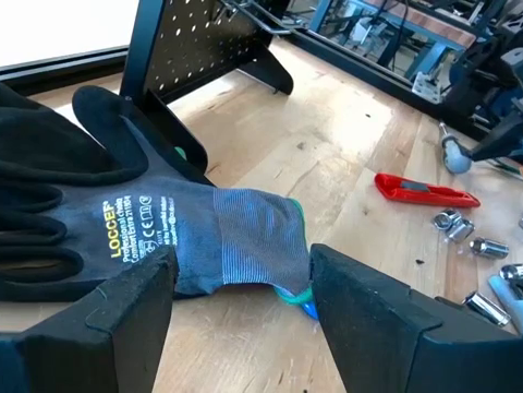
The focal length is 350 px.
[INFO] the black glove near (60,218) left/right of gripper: Left
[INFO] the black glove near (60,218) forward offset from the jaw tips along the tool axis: 8 centimetres
